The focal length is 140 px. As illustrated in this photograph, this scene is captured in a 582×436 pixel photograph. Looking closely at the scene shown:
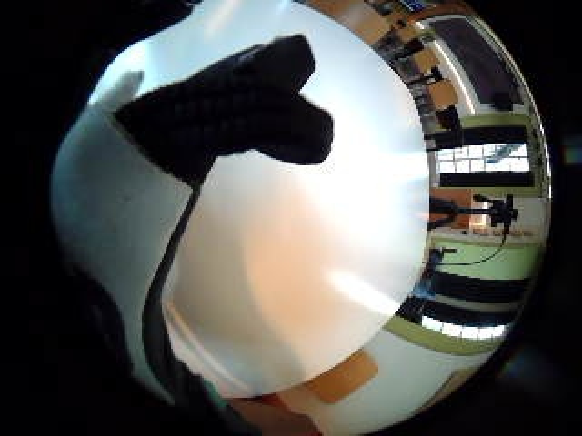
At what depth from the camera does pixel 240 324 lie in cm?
9.3

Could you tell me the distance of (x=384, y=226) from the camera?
0.18m

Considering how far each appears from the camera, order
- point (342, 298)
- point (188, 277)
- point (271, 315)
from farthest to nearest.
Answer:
point (342, 298) → point (271, 315) → point (188, 277)

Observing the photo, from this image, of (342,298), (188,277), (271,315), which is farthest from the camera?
(342,298)

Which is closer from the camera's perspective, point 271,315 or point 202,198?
point 202,198

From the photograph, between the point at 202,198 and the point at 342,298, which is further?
the point at 342,298

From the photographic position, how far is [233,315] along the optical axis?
0.09 metres

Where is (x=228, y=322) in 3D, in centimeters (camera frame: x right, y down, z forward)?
(-5.8, 9.7, 8.8)

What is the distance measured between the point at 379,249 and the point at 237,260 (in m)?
0.19

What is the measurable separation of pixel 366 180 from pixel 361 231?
60 millimetres

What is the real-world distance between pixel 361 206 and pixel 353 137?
0.258 feet

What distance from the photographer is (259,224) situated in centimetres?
9.6

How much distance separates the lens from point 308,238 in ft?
0.38

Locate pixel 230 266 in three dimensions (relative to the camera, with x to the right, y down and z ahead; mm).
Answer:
(-46, 40, 88)

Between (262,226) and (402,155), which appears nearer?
(262,226)

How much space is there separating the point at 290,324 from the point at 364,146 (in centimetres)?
21.8

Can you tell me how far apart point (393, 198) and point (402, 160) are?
0.281ft

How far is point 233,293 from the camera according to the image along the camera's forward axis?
0.09 metres

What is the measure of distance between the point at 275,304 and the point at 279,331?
4.3cm

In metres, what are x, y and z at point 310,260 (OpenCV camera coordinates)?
(0.013, 0.047, 0.120)

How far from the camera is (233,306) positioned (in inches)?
3.54

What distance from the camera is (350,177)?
0.14m

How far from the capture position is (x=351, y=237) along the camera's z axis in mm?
144
